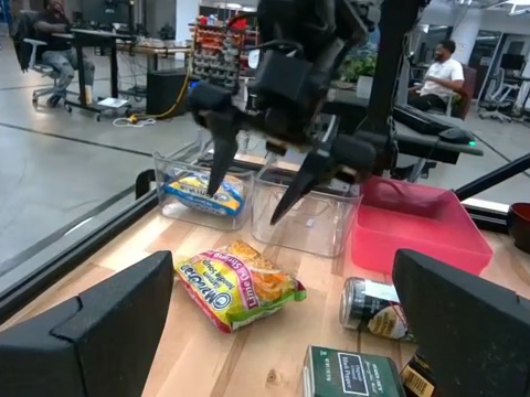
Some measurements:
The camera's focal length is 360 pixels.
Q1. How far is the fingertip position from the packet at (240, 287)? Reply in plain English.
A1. Measured from the fingertips, the packet at (240, 287) is 30.0 cm away.

